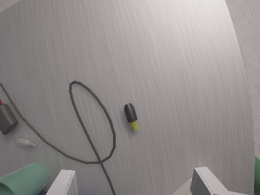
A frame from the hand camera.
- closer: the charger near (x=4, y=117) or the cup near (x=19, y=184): the cup
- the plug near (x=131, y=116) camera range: 0.254 m
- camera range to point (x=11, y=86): 0.291 m
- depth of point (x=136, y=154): 0.272 m
